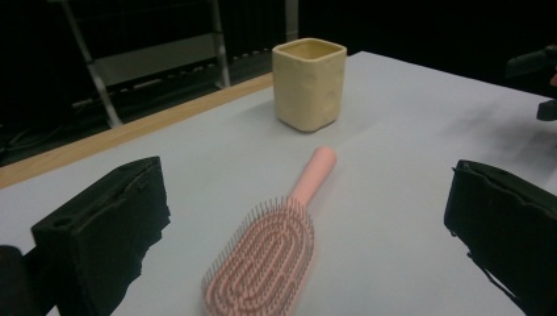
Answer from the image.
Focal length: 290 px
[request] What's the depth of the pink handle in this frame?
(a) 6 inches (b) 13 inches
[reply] (b) 13 inches
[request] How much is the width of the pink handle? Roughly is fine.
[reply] 1 inch
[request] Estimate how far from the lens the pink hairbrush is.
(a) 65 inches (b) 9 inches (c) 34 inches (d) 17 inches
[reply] (b) 9 inches
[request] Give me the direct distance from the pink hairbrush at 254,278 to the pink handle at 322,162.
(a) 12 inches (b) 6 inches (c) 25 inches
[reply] (b) 6 inches
